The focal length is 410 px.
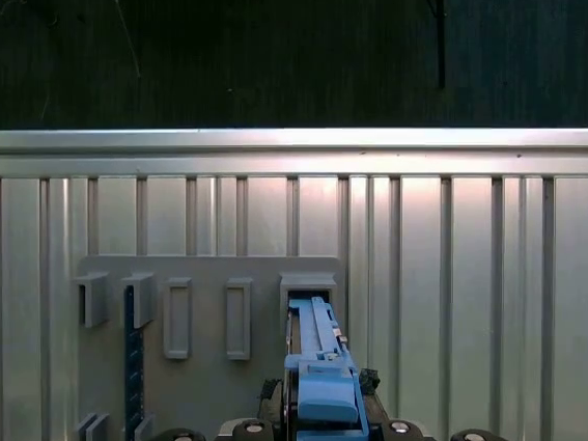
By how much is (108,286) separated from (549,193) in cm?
35.0

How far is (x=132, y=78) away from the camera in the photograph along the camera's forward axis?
1147 mm

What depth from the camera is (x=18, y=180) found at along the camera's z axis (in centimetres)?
32.1

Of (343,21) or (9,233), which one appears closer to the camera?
(9,233)

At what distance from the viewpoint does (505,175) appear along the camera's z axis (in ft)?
1.044

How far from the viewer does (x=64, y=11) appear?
1155 mm

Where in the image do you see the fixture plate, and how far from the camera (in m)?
[210,387], 0.313 m

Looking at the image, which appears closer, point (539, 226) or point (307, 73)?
point (539, 226)

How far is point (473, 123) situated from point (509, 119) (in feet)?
0.341

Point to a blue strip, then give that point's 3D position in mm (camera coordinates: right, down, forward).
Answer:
(133, 355), at (-118, 99, 297)

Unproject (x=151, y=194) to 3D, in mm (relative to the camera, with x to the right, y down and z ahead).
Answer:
(-111, -20, 321)

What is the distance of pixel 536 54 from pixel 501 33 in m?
0.115

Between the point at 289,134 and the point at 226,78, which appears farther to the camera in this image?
the point at 226,78

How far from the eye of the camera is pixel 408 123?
1139mm

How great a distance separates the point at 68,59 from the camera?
1.155 meters

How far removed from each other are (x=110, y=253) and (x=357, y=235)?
0.637 ft

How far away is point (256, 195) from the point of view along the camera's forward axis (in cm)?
32.0

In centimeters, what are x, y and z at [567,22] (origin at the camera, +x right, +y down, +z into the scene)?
(77.5, -56.0, 115.6)

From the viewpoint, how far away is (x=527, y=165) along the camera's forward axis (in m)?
0.318
